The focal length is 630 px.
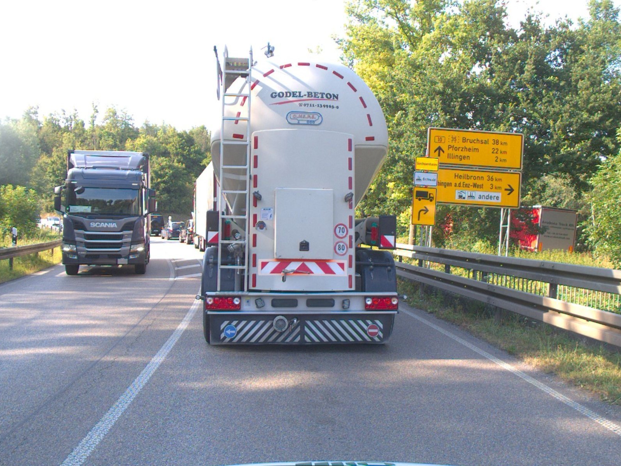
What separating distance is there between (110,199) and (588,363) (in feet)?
56.9

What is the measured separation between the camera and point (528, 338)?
844 cm

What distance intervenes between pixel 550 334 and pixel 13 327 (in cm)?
782

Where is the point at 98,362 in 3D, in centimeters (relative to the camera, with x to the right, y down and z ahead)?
(-236, 138, 699)

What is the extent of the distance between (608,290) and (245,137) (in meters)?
5.23

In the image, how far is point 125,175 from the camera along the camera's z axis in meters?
19.7

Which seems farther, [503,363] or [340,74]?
[340,74]

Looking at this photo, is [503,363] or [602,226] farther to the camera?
[602,226]

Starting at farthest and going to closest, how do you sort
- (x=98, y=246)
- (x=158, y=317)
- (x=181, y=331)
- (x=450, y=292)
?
(x=98, y=246)
(x=450, y=292)
(x=158, y=317)
(x=181, y=331)

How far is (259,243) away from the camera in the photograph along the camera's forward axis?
7.84 meters

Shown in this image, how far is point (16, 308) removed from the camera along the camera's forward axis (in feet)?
37.9

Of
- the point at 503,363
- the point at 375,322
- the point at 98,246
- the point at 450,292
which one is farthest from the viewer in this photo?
the point at 98,246

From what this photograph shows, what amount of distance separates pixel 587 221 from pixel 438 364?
35.1 ft

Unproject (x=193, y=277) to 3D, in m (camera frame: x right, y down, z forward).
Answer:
(-3.53, 1.29, 18.88)

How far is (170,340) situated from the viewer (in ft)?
27.8

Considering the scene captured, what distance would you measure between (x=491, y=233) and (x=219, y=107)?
17053 millimetres

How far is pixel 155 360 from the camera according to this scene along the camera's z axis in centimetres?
716

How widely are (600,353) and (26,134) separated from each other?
48621mm

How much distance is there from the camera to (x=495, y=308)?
10.5 meters

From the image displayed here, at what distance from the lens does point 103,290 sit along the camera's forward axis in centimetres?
1511

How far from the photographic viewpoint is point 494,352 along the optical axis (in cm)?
813

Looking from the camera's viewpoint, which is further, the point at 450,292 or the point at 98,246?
the point at 98,246

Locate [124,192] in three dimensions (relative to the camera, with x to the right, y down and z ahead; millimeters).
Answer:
(-6294, -1324, 21203)
